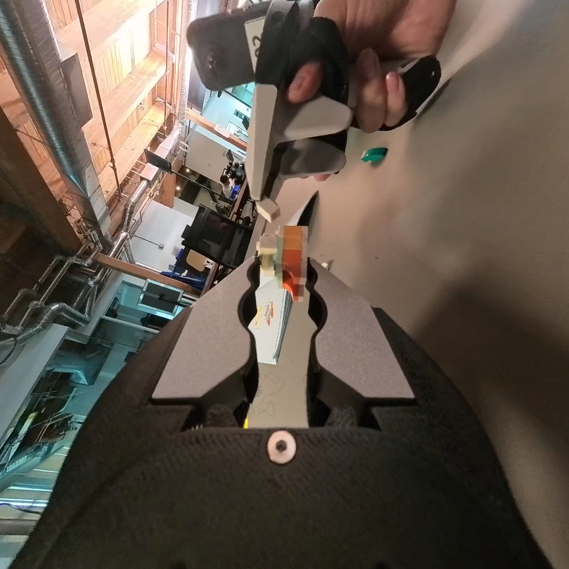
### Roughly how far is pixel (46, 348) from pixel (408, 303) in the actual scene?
~5458mm

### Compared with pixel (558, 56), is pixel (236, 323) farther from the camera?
no

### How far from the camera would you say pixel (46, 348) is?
~3825mm

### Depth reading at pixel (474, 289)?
~105mm

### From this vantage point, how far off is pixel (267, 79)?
~137mm

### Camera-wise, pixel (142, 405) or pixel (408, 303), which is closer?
pixel (142, 405)

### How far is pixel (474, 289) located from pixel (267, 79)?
~154mm

